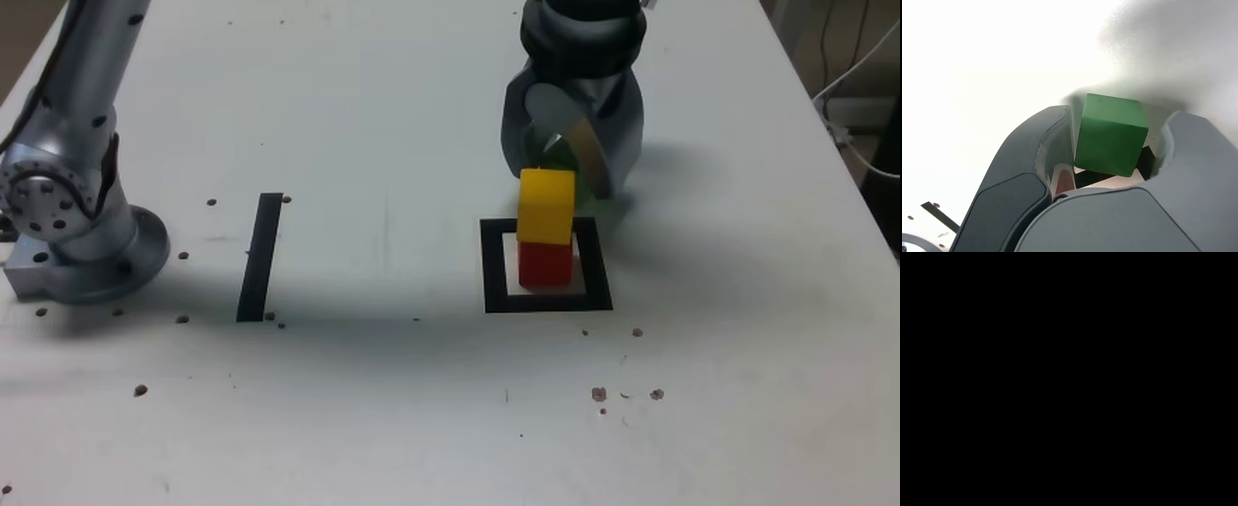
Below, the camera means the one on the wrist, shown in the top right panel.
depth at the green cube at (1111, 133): 12 centimeters.
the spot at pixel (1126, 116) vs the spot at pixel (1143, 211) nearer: The spot at pixel (1143, 211).
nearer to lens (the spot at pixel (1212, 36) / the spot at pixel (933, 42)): The spot at pixel (1212, 36).
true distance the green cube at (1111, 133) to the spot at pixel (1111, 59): 6 centimeters.
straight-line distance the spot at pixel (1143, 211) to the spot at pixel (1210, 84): 13 centimeters.
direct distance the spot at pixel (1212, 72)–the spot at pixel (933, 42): 20 centimeters.
